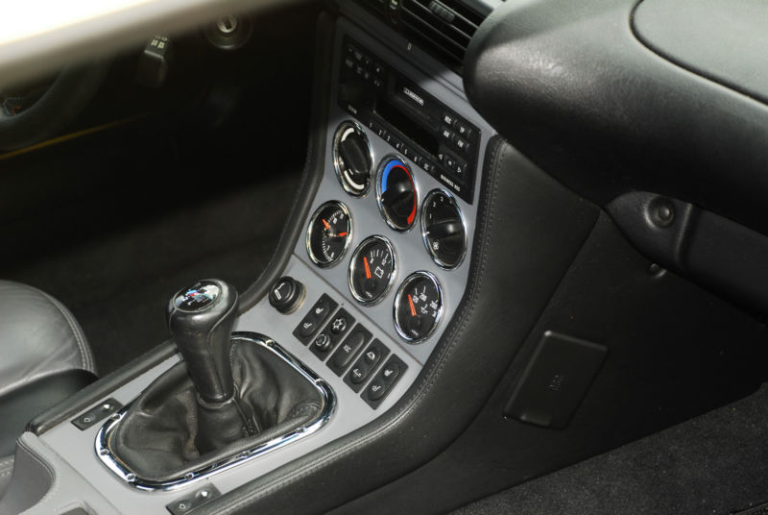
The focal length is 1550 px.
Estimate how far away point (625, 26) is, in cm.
103.1
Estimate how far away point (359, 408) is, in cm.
122.6
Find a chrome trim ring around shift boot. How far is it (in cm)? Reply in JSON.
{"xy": [233, 458], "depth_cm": 118.7}
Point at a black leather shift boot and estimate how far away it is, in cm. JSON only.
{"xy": [205, 429], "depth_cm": 119.9}
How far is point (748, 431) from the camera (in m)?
1.45
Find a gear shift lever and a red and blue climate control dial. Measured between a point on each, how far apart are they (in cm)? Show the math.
Gear shift lever: pixel (205, 335), depth: about 112.7 cm
Red and blue climate control dial: pixel (396, 193), depth: about 123.1 cm
Gap in the image plane: about 17.7 cm
Depth gap = 123.1 - 112.7 = 10.4 cm
Total distance = sqrt(gap in the image plane^2 + depth gap^2) = sqrt(17.7^2 + 10.4^2) = 20.5 cm
